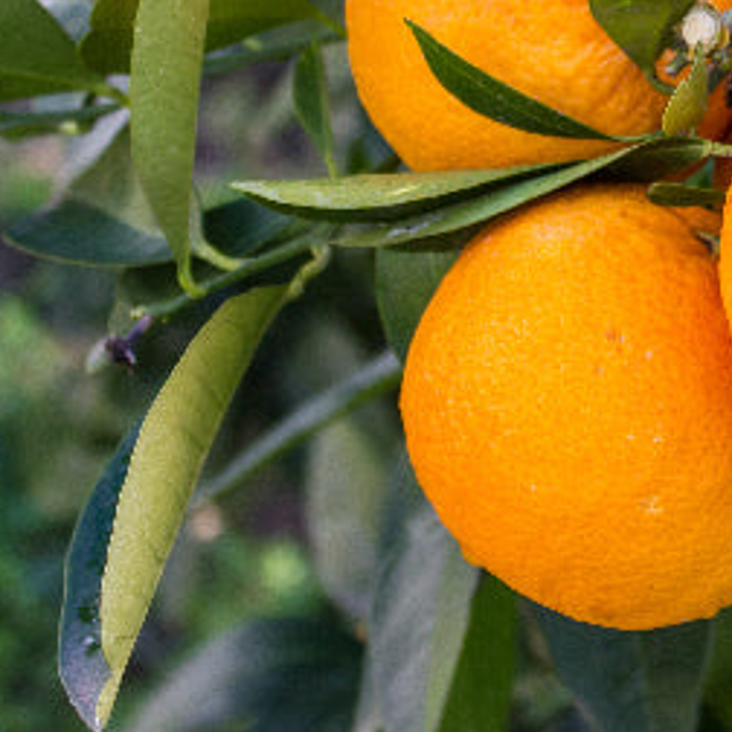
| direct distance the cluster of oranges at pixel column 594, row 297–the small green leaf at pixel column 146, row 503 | 3 inches |
